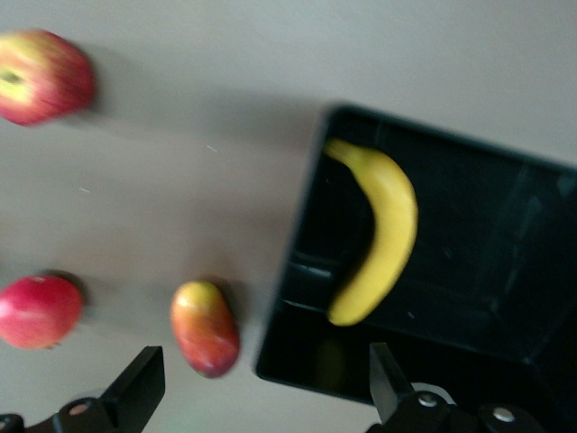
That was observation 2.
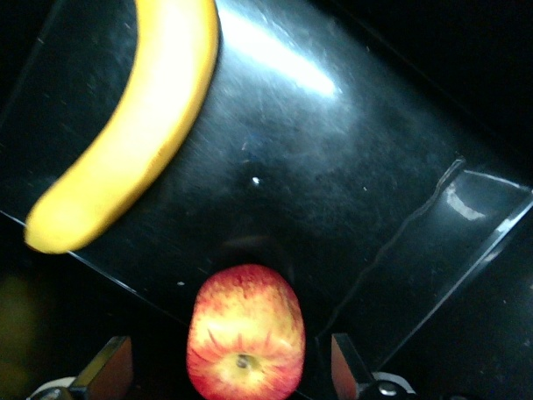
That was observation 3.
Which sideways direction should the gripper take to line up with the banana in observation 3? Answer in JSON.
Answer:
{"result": "left"}
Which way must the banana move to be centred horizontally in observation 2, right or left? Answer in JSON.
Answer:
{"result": "left"}
